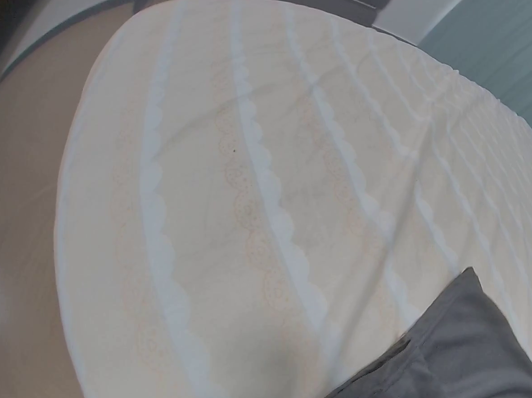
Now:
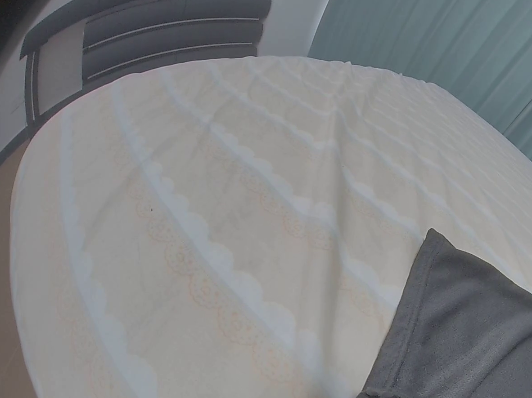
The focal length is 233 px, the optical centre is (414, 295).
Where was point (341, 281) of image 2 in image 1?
[376, 288]
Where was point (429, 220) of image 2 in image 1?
[470, 258]
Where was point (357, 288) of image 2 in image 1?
[387, 299]
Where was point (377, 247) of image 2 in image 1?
[417, 268]
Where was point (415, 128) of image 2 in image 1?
[491, 162]
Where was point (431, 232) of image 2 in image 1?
[469, 270]
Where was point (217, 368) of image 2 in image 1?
[248, 323]
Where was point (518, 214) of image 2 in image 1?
out of view
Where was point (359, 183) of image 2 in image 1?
[424, 202]
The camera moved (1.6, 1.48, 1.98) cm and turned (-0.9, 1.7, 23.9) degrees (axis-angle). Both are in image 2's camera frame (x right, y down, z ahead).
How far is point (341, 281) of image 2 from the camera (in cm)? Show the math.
In image 1: (376, 288)
Lens distortion: small
With the camera's turn undone = (376, 288) rotated by (0.9, -1.7, -23.9) degrees = (369, 302)
Parallax in x = 369 - 341 = 28 px
Pixels from centre = 369 - 414 = -45 px
Depth = (focal length * move right - pixels from centre * move ahead) / parallax = (233 * 1.6 - (-45) * 1.98) / 28 = (372.8 - (-89.1)) / 28 = 461.9 / 28 = 16.5 cm
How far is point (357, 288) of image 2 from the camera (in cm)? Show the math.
In image 1: (387, 299)
Lens distortion: small
With the camera's turn undone = (387, 299) rotated by (0.9, -1.7, -23.9) degrees = (383, 308)
Parallax in x = 383 - 357 = 26 px
Pixels from centre = 383 - 414 = -31 px
Depth = (focal length * move right - pixels from centre * move ahead) / parallax = (233 * 1.6 - (-31) * 1.98) / 26 = (372.8 - (-61.38)) / 26 = 434.18 / 26 = 16.7 cm
